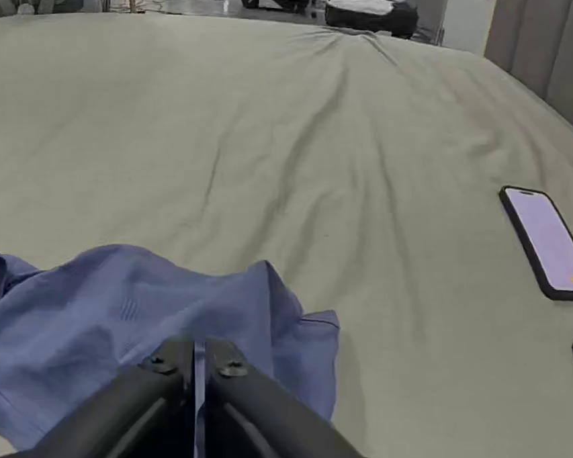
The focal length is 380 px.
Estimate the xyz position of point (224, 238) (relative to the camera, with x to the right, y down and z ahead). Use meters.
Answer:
(-0.050, 0.008, 0.305)

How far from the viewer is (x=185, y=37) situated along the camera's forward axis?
71.3 cm

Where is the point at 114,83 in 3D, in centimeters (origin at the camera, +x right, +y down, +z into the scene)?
(-25.4, -21.6, 50.1)

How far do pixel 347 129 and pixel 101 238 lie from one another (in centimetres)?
33.2

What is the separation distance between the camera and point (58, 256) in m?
0.255

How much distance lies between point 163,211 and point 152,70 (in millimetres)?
353

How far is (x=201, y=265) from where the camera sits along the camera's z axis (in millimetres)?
280

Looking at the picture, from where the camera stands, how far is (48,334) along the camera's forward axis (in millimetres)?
163

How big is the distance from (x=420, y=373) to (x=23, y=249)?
30.4 cm

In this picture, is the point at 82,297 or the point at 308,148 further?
the point at 308,148

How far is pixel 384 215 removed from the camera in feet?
1.183

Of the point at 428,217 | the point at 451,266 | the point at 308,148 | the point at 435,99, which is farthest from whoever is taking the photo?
the point at 435,99

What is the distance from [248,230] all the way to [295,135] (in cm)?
17.9

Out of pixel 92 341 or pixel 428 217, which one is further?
pixel 428 217

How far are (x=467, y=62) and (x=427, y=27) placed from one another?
8.033 feet

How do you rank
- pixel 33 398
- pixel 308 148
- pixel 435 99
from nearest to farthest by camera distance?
1. pixel 33 398
2. pixel 308 148
3. pixel 435 99

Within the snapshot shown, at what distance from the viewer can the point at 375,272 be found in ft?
1.002

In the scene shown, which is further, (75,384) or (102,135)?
(102,135)

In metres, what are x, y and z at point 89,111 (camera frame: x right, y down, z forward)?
(-0.250, -0.147, 0.426)

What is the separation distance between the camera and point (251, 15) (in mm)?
3049

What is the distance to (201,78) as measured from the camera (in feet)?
1.794

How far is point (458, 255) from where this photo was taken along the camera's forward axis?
0.335 metres
